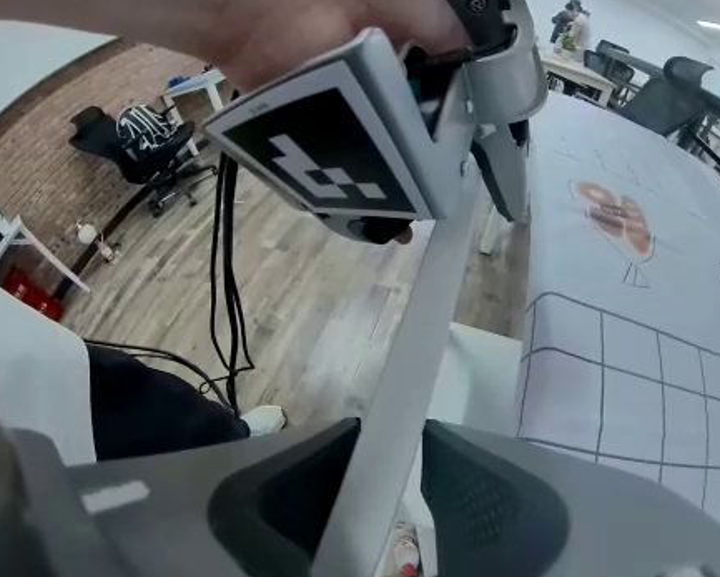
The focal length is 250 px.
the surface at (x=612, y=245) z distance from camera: 0.202 m
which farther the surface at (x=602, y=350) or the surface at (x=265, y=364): the surface at (x=265, y=364)
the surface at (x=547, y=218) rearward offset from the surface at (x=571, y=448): 0.122 m
